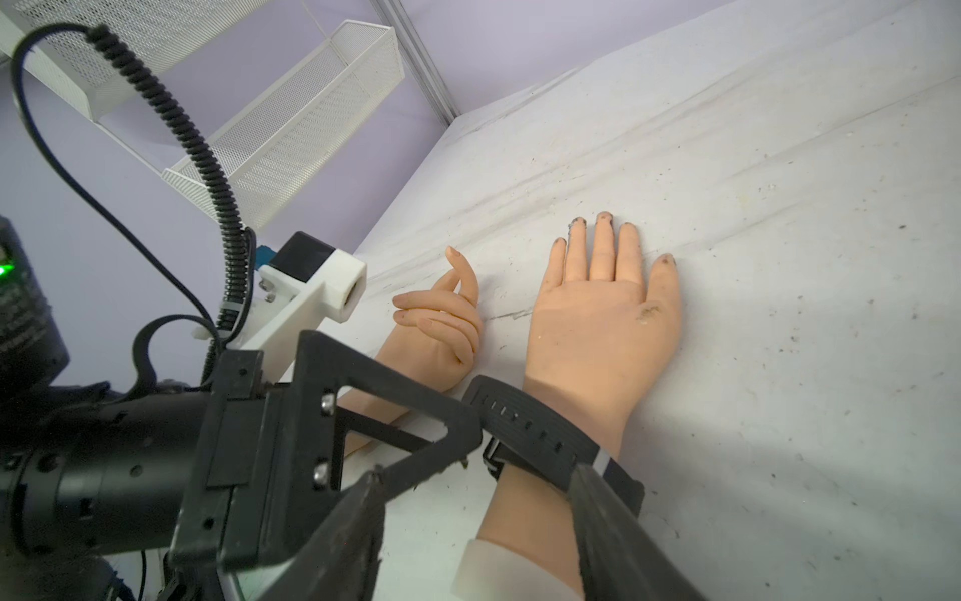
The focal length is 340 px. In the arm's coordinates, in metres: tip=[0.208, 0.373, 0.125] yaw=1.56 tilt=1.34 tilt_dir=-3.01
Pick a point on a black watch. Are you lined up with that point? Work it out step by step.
Black watch: at (535, 441)
Going straight down, the gripper lands at: (560, 544)
Offset right in the image ≈ 0.000 m
Offset up in the image ≈ 0.033 m
Image right, in the arm's axes = (cos(yaw), sin(yaw)) = (cos(1.56), sin(1.56)) = (0.011, 1.000)
Image up, in the arm's axes = (-sin(yaw), cos(yaw)) = (-1.000, 0.011)
Move = offset right × image right + offset up × image up = 0.000 × (0.011, 1.000) + 0.033 × (-1.000, 0.011) = (-0.033, 0.000) m
Target = tip + move = (0.208, 0.373) + (-0.033, 0.000) = (0.175, 0.373) m
Length of the move = √((-0.033)² + 0.000²) = 0.033 m
Lined up (within 0.02 m)? 0.033 ≥ 0.02, so no
